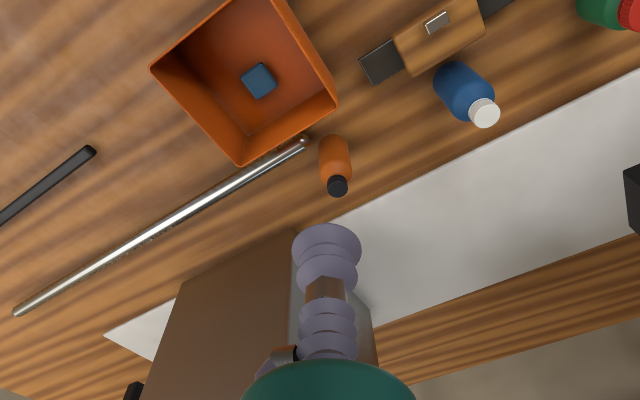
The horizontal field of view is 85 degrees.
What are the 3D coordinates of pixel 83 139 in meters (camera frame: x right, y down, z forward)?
(-0.373, -0.095, 0.547)

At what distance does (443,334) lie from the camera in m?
0.914

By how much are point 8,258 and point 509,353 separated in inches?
48.84

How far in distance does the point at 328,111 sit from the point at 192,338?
447 millimetres

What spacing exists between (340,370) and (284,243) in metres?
0.577

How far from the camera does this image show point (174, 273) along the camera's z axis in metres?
0.743

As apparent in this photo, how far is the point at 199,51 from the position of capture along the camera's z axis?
45.8cm

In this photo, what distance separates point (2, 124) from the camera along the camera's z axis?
52.9 cm

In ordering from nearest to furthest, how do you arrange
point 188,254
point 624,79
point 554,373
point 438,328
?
point 624,79
point 188,254
point 438,328
point 554,373

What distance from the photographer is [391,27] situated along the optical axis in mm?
460

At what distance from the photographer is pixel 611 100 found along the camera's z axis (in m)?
0.517

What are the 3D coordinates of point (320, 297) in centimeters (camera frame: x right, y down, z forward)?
(0.0, 2.7, 9.8)

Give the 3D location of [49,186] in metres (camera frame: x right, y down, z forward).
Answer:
(-0.453, -0.023, 0.581)

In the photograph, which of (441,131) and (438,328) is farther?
(438,328)

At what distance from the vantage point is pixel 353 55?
481 millimetres

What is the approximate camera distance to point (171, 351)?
0.602 meters

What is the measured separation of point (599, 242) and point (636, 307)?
0.328 metres

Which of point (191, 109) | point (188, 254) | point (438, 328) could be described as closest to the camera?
point (191, 109)

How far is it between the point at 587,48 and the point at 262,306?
0.602 m

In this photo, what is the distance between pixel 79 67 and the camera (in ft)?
1.579

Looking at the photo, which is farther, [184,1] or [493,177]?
[493,177]

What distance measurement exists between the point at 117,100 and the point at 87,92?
4.1cm

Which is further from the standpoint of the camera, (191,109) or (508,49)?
(508,49)
